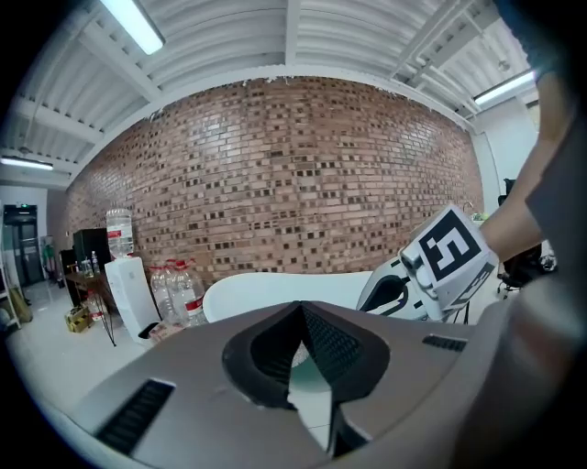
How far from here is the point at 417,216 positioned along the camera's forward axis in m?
1.15

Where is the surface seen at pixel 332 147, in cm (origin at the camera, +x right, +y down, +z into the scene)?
(29.9, -68.4, 102.9)

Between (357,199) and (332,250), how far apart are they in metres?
0.47

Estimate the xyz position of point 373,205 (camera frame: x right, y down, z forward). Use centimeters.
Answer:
(66.7, -21.4, 109.5)

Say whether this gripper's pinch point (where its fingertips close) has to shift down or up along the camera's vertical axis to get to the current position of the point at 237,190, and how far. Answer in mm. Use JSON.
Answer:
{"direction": "up", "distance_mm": 366}

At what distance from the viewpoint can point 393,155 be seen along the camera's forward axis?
1.07m

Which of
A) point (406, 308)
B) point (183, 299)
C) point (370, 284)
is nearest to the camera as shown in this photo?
point (406, 308)

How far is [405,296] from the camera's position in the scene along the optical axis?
14.9cm

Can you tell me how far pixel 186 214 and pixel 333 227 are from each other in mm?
1219

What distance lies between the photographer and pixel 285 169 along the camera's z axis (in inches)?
40.03

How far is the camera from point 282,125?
982 mm

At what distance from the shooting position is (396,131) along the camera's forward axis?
3.468ft

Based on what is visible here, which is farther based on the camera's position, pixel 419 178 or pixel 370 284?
pixel 419 178

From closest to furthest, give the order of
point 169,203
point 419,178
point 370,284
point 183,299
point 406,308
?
point 406,308, point 370,284, point 183,299, point 169,203, point 419,178

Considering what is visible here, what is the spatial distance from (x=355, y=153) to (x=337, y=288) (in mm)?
1121

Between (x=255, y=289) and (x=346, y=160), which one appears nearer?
(x=255, y=289)

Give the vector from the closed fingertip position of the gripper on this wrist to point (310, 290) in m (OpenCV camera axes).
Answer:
(0.098, 0.398, 0.872)

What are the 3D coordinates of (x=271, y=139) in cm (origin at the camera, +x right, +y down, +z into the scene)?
(-19.4, -72.9, 98.7)

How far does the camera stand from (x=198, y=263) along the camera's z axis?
3.345ft

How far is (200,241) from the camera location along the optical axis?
100.8cm

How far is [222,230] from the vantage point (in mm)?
1015

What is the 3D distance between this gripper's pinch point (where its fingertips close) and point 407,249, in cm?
13.7

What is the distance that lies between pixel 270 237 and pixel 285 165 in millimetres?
574

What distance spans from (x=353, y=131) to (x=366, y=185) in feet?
1.68

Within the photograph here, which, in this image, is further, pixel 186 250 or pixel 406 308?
pixel 186 250

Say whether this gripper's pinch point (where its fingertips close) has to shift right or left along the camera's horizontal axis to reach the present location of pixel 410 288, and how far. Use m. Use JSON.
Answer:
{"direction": "right", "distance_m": 0.143}

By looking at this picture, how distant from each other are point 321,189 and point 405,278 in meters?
0.98
